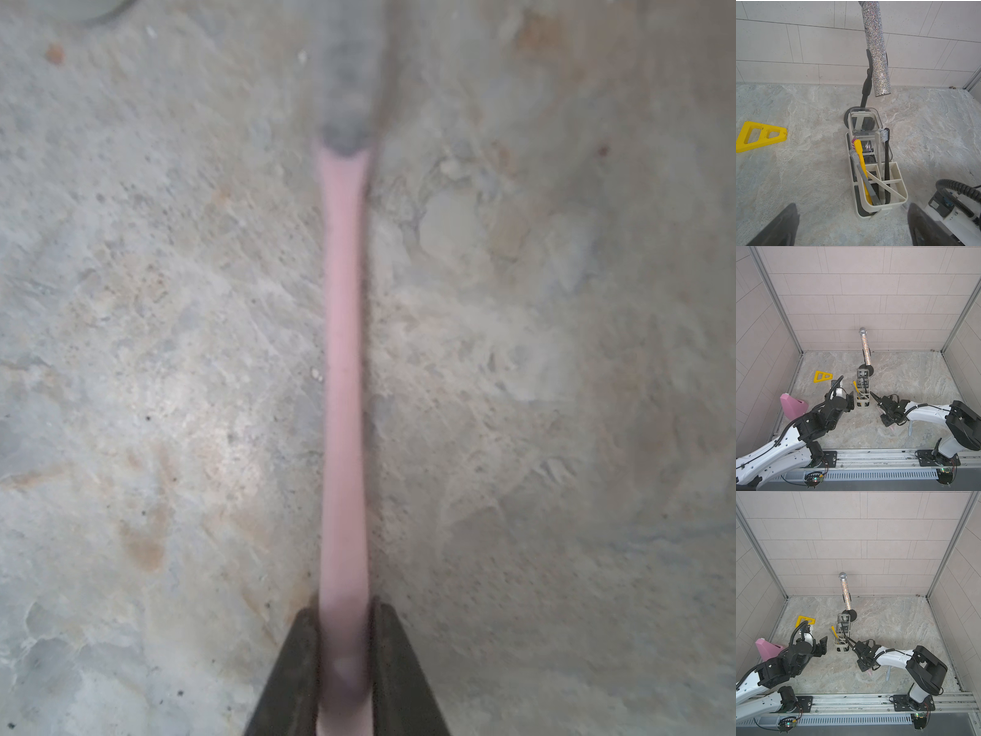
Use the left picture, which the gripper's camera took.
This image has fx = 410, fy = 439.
Input: gripper axis vs the toothbrush near column 345, row 383: inside 2 cm? Return a boolean.
Output: false
Input: Would the toothbrush near column 345, row 383 remain out ahead of the end effector after it moves 2.5 cm forward? Return a boolean.
Output: false
